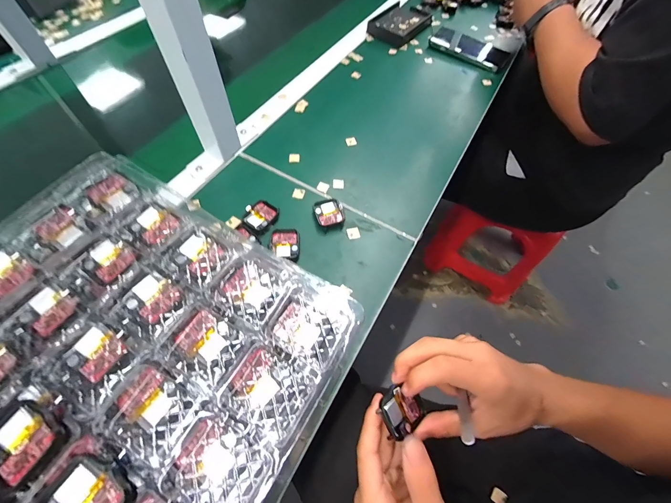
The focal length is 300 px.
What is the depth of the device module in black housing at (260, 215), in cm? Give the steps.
Edges: (269, 203), (250, 229)
True size ≈ 4.4 cm
Size in pixels = √((269 - 250)² + (229 - 203)²) = 32 px
Depth = focal length · true size / size in pixels = 300 · 4.4 / 32 = 41.2 cm
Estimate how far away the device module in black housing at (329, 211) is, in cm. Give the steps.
Edges: (314, 216), (342, 208)
True size ≈ 4.0 cm
Size in pixels = √((342 - 314)² + (216 - 208)²) = 29 px
Depth = focal length · true size / size in pixels = 300 · 4.0 / 29 = 41.4 cm
